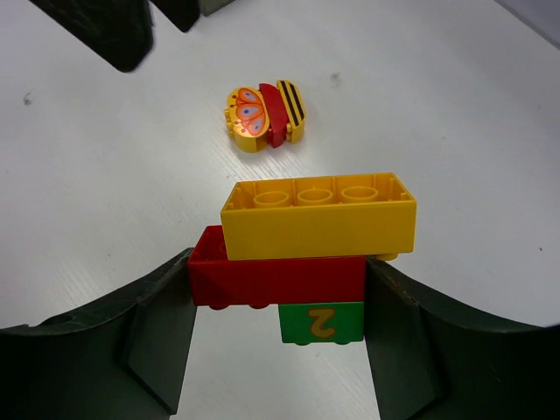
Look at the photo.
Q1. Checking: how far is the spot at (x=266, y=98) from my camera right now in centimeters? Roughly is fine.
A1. approx. 36 cm

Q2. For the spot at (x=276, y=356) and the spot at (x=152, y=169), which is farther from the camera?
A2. the spot at (x=152, y=169)

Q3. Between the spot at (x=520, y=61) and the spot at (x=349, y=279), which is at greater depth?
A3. the spot at (x=520, y=61)

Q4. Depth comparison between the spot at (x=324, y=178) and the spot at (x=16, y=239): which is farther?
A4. the spot at (x=16, y=239)

